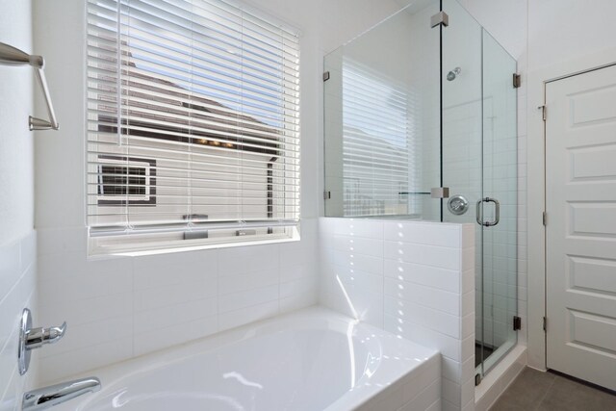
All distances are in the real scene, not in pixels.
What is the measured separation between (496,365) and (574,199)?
1229 millimetres

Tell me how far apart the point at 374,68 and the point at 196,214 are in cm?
148

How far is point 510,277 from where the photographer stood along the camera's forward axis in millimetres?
2248

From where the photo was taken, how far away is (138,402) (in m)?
1.18

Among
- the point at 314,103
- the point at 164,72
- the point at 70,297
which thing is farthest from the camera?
the point at 314,103

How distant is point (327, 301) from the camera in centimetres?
203

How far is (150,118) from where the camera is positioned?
1.47 meters

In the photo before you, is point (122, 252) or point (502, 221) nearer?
point (122, 252)

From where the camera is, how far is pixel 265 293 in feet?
5.94

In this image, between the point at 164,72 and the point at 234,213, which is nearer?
the point at 164,72

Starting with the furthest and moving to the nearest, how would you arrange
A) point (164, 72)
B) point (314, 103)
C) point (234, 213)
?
point (314, 103) → point (234, 213) → point (164, 72)

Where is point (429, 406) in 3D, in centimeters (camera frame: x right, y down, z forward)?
(57, 94, 138)

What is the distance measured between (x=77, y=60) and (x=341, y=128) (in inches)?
58.6

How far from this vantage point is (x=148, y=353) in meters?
1.39

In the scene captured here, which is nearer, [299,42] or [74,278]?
[74,278]

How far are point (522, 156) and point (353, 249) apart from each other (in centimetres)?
155

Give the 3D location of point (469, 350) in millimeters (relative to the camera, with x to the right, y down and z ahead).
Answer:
(767, 692, 1413)

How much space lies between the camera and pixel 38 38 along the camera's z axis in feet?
3.77

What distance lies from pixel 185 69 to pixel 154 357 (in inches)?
55.8

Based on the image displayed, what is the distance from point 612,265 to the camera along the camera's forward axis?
1.87 meters

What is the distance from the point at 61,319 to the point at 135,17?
4.46 feet

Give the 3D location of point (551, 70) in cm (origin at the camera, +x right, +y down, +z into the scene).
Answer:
(172, -95, 210)

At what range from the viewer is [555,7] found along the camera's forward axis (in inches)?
82.5
